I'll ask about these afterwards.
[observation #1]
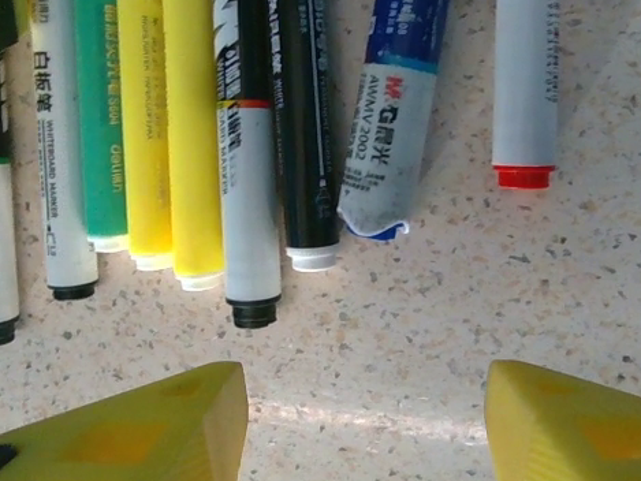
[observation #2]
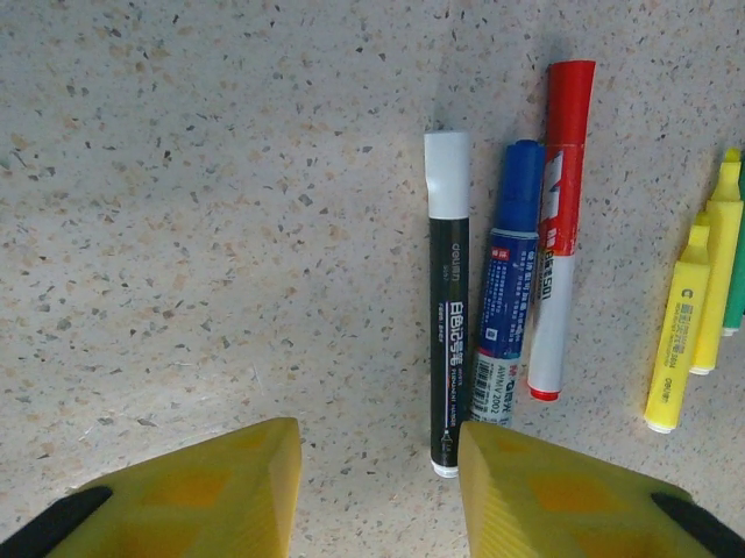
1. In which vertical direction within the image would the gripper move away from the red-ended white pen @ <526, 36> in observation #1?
down
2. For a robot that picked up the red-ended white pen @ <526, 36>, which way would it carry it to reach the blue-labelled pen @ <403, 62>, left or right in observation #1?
left
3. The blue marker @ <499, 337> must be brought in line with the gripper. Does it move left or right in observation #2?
left
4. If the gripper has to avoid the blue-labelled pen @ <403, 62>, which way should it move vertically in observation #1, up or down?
down
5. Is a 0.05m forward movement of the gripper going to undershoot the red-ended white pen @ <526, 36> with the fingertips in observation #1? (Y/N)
Y
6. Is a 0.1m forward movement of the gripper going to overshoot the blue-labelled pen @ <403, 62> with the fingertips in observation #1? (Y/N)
Y
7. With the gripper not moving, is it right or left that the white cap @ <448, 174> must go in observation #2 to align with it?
left
